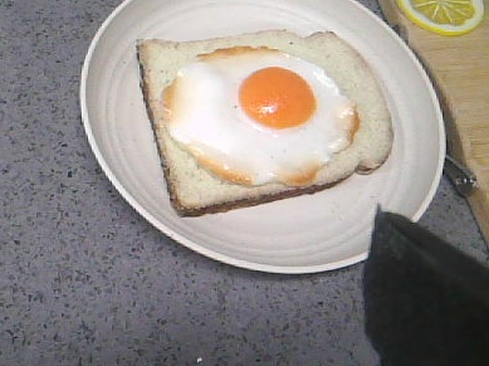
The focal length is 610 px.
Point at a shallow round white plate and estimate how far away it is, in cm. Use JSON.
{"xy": [316, 233], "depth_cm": 31.7}
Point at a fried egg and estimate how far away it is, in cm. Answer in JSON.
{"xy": [260, 115], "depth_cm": 32.6}
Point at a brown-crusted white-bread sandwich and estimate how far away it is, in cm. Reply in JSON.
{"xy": [199, 193], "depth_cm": 30.6}
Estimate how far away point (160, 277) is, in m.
0.30
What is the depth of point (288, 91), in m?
0.33
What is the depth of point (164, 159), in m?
0.32
